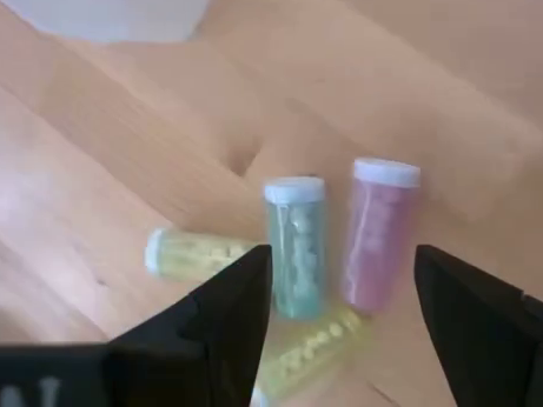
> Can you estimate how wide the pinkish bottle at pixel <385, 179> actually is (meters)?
around 0.024 metres
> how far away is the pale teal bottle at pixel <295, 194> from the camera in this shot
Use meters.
around 0.160 metres
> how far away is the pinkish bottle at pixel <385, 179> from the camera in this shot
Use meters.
around 0.153 metres
